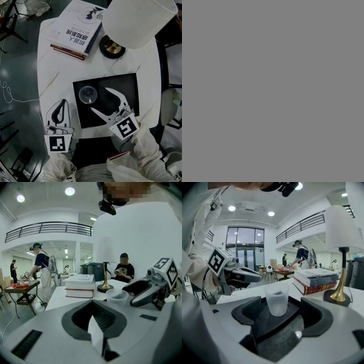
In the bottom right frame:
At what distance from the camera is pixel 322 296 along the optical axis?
0.180m

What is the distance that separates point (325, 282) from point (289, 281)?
25.5 cm

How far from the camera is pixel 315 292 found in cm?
22.1

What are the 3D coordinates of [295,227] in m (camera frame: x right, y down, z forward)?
(1.662, -3.571, 3.094)

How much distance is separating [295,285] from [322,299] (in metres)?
0.185

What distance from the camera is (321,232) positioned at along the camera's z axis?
1696 millimetres

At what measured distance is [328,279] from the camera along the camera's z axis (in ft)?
0.647

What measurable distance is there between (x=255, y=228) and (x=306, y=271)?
587.8cm

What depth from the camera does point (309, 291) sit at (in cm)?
21.7

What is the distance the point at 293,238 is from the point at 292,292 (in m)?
4.528

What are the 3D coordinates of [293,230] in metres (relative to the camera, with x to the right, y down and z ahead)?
(1.577, -3.438, 3.314)

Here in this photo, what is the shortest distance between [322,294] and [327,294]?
34mm

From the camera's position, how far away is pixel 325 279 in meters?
0.197

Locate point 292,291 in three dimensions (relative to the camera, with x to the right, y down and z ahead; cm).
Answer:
(10.4, 10.6, 27.7)

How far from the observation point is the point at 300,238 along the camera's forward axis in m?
2.940

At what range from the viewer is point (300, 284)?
10.08 inches

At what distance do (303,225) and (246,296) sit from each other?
4613 mm

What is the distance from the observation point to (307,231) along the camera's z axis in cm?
235.7
